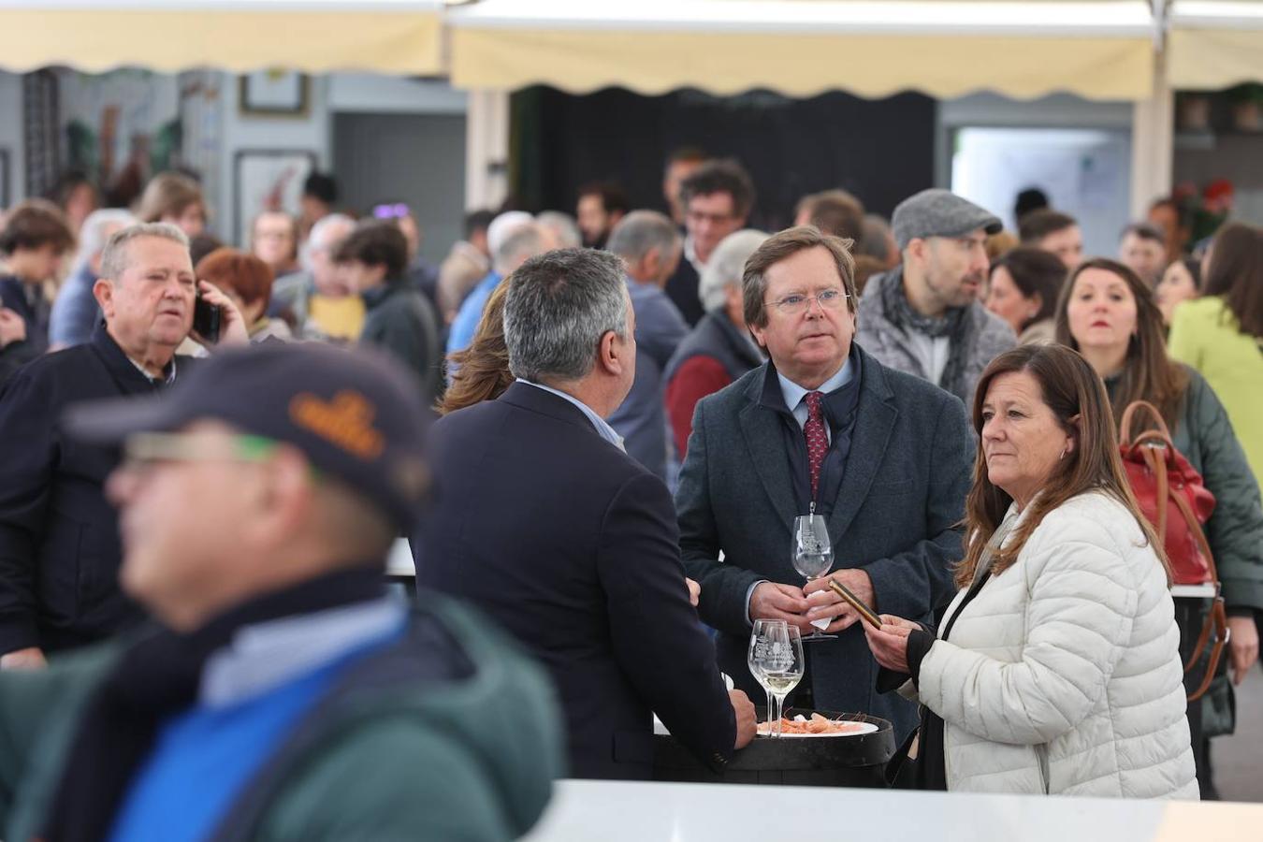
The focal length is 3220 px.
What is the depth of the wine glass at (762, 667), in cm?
601.7
